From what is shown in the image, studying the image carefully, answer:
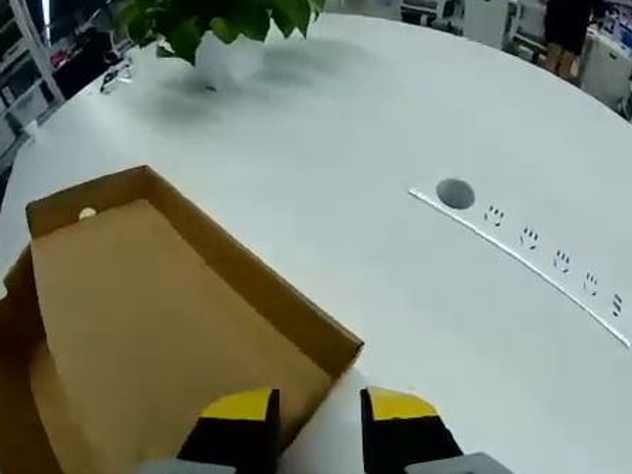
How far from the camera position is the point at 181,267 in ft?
0.771

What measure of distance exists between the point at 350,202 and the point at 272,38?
2.127 feet

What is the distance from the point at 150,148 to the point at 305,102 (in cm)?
25.5

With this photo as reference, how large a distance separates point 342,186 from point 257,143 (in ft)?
0.457

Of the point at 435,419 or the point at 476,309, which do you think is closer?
the point at 435,419

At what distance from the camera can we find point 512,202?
25.8 cm

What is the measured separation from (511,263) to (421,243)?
3.41 inches

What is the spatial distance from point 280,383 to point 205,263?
0.415 ft

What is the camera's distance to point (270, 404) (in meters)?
0.086

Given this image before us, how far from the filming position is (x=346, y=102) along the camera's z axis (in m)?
0.395

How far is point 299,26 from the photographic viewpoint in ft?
1.247

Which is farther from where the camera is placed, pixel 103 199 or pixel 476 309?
pixel 103 199

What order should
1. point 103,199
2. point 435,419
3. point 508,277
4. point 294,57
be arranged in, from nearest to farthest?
point 435,419
point 508,277
point 103,199
point 294,57

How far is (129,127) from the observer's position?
1.604ft

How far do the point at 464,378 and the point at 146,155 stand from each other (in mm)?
492

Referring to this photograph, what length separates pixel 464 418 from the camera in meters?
0.158

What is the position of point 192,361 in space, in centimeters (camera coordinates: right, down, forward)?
(-8.0, 7.9, 16.8)

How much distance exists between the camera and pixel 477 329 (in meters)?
0.194

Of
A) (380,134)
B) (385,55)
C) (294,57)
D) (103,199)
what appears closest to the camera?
(103,199)

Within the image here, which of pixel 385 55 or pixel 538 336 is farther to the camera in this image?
pixel 385 55

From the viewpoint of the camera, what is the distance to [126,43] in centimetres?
358.8

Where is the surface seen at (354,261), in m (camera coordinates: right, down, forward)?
(0.032, 0.020, 0.244)

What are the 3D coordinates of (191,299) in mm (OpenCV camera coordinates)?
(-96, 47, 210)
